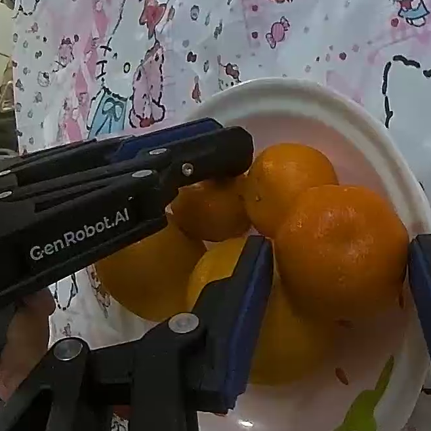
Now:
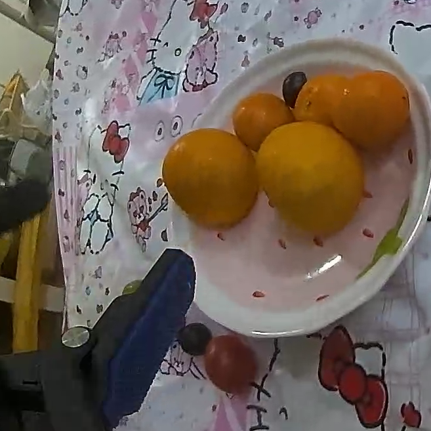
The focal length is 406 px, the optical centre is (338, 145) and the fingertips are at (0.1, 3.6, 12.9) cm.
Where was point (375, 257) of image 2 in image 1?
[346, 423]
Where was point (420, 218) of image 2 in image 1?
[405, 408]
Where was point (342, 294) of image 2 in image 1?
out of view
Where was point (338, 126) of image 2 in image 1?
[284, 268]
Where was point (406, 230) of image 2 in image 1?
[384, 418]
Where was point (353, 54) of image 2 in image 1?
[325, 111]
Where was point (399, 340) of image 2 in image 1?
out of view
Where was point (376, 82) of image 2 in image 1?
[340, 222]
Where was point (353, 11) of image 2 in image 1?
[332, 28]
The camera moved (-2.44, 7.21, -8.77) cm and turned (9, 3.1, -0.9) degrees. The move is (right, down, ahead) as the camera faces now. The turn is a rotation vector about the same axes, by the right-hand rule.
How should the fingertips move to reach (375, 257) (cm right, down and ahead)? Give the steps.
In image 1: (346, 423)
Lens distortion: too large to triangulate
Depth by eye ≈ 20.0 cm
Right of the camera ≈ 1.9 cm
Down from the camera ≈ 5.7 cm
Offset = (right, down, depth) − fingertips = (1.9, 5.7, 20.0) − (0.1, 3.6, 12.9) = (1.8, 2.1, 7.1) cm
Between the fingers? no
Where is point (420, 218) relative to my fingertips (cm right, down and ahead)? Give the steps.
In image 1: (405, 408)
Lens distortion: too large to triangulate
Depth by eye ≈ 18.3 cm
Right of the camera ≈ 3.8 cm
Down from the camera ≈ 3.4 cm
Offset = (right, down, depth) − fingertips = (3.8, 3.4, 18.3) − (0.1, 3.6, 12.9) = (3.7, -0.2, 5.4) cm
Between the fingers? no
